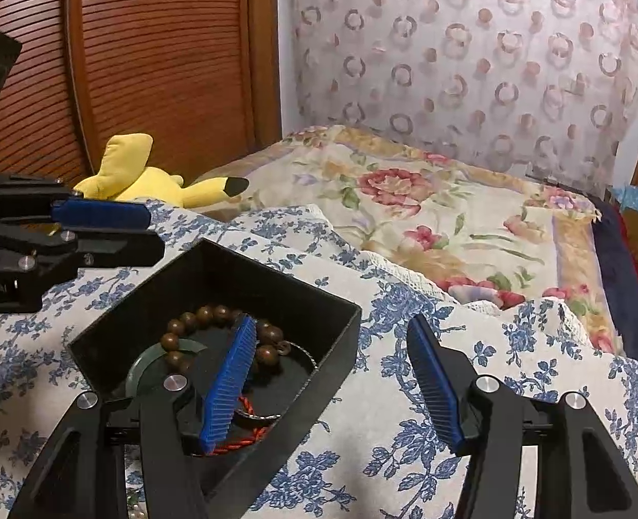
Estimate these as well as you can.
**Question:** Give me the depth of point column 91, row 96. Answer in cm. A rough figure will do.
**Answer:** about 62 centimetres

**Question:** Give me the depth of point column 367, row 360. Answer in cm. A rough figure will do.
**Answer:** about 20 centimetres

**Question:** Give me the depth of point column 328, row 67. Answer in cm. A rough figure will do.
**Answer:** about 184 centimetres

